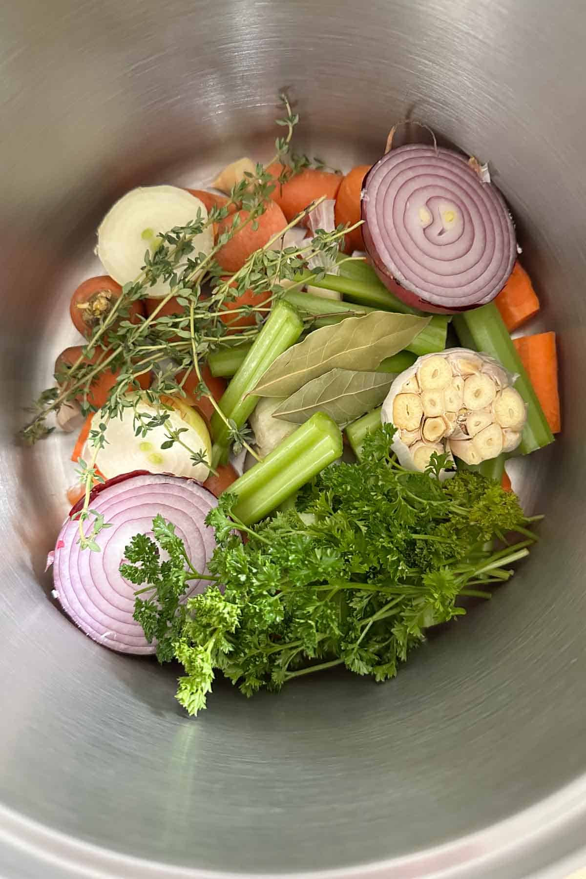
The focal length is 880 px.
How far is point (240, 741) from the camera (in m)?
0.363
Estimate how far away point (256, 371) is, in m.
0.424
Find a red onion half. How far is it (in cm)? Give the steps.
Position in the image: (100, 570)
Opposite edges: (77, 624), (181, 478)
Size in pixels = sqrt((181 - 77)^2 + (624 - 478)^2) = 179 px
Physical size ≈ 8.3 cm
Distance = focal length * physical size / size in pixels = 880 * 8.3 / 179 = 40.8 cm
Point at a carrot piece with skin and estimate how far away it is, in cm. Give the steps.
Position in the image: (542, 373)
Opposite edges: (533, 336), (558, 432)
Size in pixels = sqrt((558 - 533)^2 + (432 - 336)^2) = 99 px
Physical size ≈ 5.0 cm
Distance = focal length * physical size / size in pixels = 880 * 5.0 / 99 = 44.4 cm
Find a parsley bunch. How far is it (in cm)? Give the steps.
Position in the image: (334, 576)
Opposite edges: (158, 643), (516, 503)
Size in pixels = sqrt((516 - 158)^2 + (643 - 503)^2) = 384 px
Physical size ≈ 16.0 cm
Distance = focal length * physical size / size in pixels = 880 * 16.0 / 384 = 36.7 cm
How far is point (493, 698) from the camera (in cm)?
35.6
